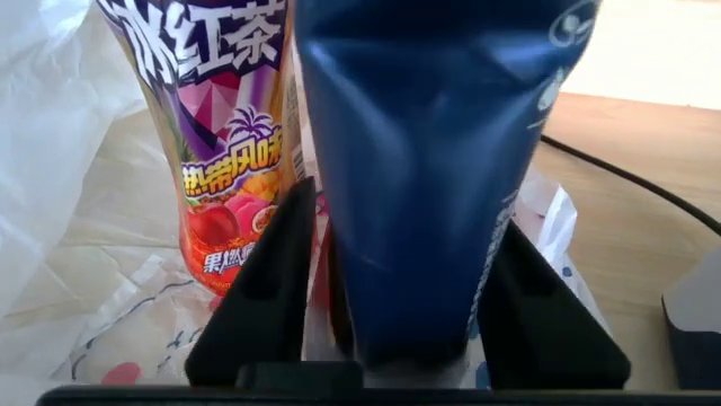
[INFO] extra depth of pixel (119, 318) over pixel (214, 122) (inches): 1.7
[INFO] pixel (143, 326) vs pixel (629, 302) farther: pixel (629, 302)
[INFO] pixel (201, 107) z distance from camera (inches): 4.5
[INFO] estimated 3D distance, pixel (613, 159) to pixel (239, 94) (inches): 12.0
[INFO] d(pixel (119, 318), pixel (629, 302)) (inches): 9.6
